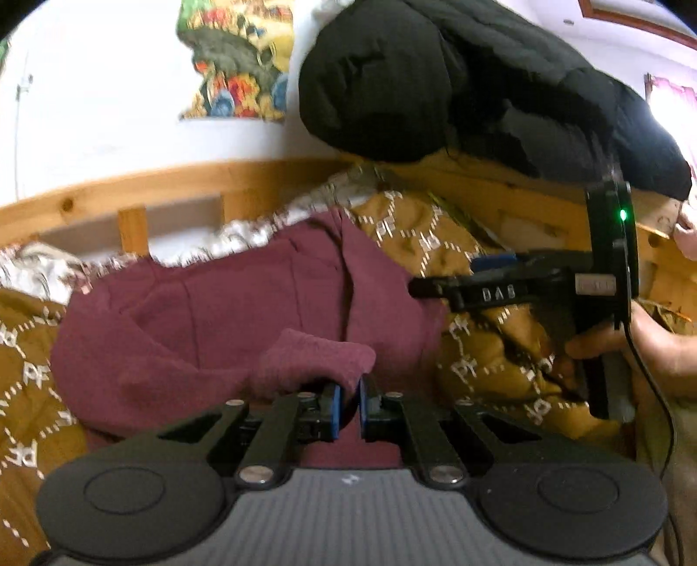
Pixel 543,134 has a depth from the camera of 390 millimetres.
Along the optical axis, pixel 395,199 lies beyond pixel 434,330 by 133 millimetres.
The depth of pixel 282,261 is 396 millimetres.
Ranking pixel 445,80 and pixel 510,185 by depth, the farther comes out as pixel 510,185.
Pixel 219,39 has a depth from the camera of 419 millimetres.
The estimated distance from pixel 543,134 to pixel 282,261 is 441 millimetres.
